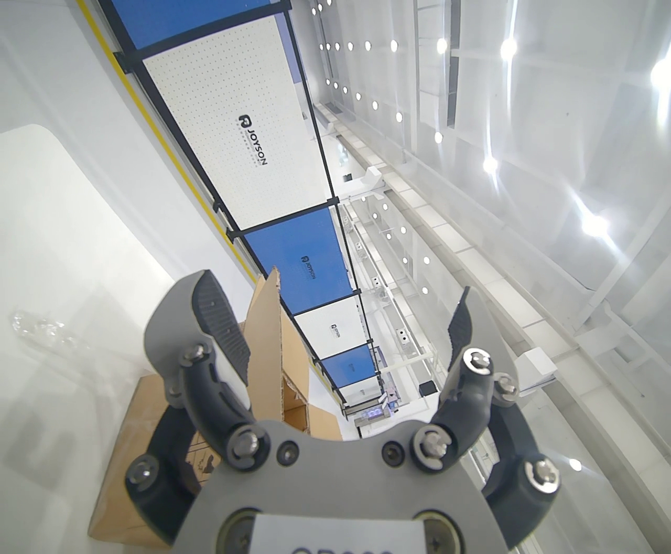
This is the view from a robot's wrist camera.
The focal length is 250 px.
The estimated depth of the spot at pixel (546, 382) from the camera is 6.60 m.
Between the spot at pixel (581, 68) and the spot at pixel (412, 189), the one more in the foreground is the spot at pixel (581, 68).
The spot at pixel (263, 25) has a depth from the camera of 1.57 m.
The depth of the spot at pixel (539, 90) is 5.90 m.
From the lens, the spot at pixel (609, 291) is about 6.26 m away.
